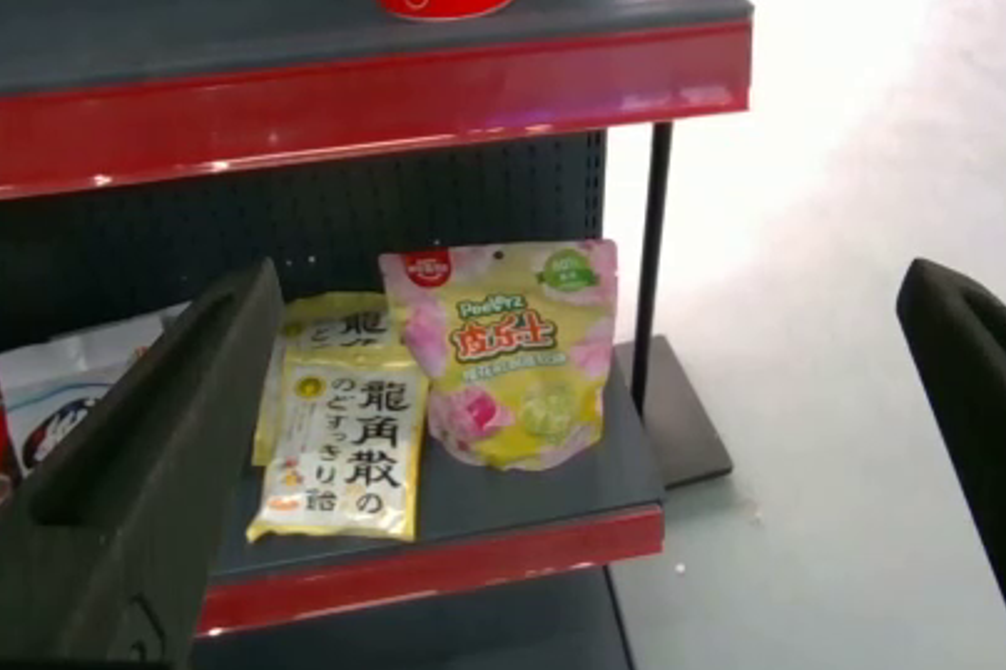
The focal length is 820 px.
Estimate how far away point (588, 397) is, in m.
0.684
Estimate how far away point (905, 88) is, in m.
2.213
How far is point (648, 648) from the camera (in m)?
1.166
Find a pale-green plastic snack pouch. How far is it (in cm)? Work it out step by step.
Position in the image: (506, 354)
Endpoints: (418, 360), (612, 352)
Size in the image = sqrt((612 - 418)^2 + (360 - 352)^2) = 194 px
Physical size: about 15.4 cm
Depth = focal length * physical size / size in the image = 820 * 15.4 / 194 = 65.1 cm
